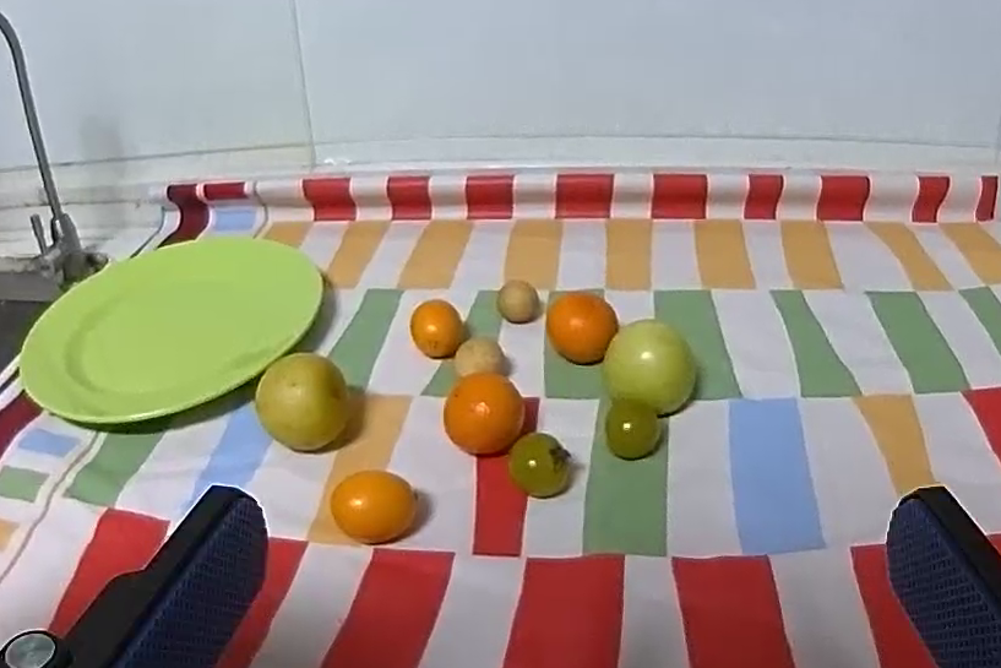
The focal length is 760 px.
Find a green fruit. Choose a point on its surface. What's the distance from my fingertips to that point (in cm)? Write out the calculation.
Where the fingertips would meet: pixel (583, 475), depth ≈ 12.9 cm
Green fruit: pixel (651, 365), depth ≈ 37.8 cm
Ahead = object depth - fingertip depth = 37.8 - 12.9 = 24.9 cm
Right of the fingertips ≈ 3.6 cm
Down from the fingertips ≈ 1.3 cm
Straight-line distance = √(ahead² + right² + down²) = √(24.9² + 3.6² + 1.3²) = 25.2 cm
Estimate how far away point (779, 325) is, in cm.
46.6
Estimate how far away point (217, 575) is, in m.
0.090
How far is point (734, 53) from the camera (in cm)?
56.0
